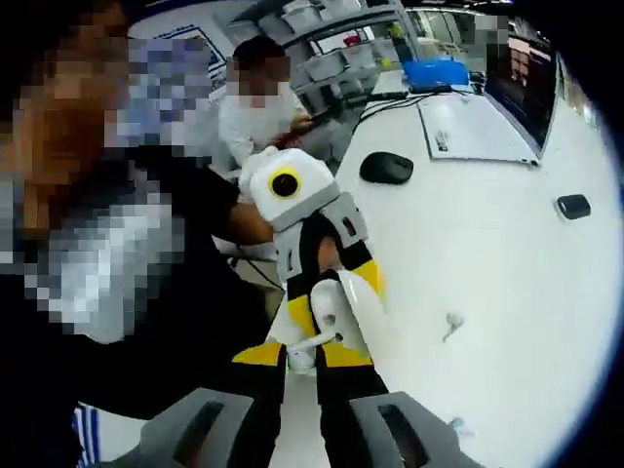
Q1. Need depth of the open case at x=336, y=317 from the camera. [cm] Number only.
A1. 12.1

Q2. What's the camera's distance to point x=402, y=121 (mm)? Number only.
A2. 406

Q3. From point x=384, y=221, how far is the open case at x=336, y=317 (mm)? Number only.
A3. 203

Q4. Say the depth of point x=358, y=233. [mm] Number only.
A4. 159

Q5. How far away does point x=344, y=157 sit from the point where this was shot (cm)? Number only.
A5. 42.0

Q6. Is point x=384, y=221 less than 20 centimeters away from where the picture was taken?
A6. no

